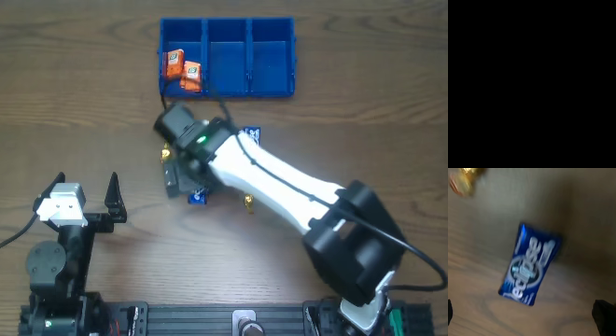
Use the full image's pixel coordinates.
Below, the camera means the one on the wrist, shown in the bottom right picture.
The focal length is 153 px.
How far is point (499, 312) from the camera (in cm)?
18.5
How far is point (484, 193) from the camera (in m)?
0.14
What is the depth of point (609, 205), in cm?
13.3
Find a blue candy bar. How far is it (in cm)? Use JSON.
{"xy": [529, 264], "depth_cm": 13.4}
